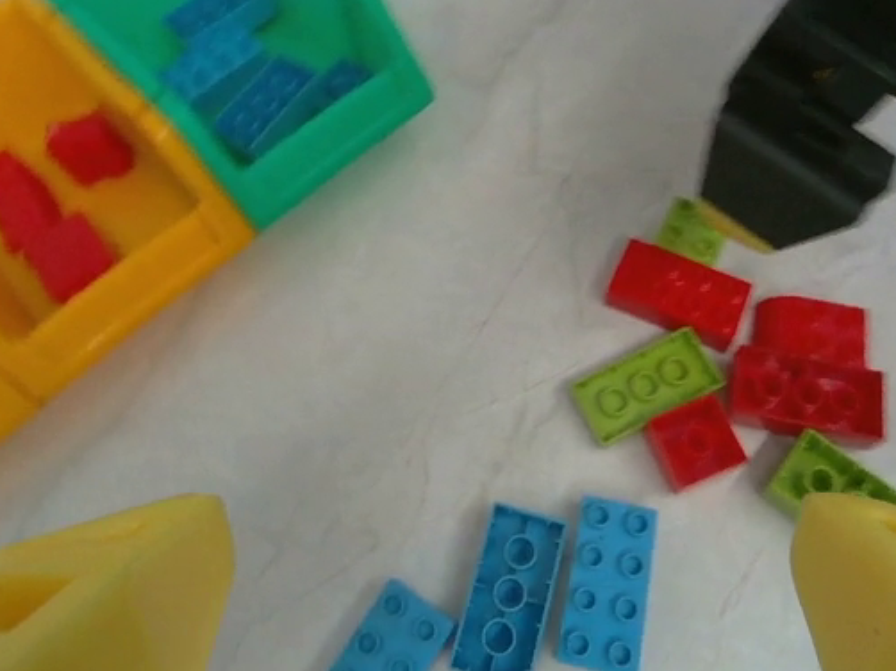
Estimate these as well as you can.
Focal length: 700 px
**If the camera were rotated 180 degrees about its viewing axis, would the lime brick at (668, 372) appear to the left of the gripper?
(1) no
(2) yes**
(2) yes

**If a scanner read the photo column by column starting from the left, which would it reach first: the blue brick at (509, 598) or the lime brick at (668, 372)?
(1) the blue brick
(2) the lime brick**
(1) the blue brick

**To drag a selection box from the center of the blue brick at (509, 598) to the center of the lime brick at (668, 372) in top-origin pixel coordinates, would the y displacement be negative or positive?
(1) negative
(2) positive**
(1) negative

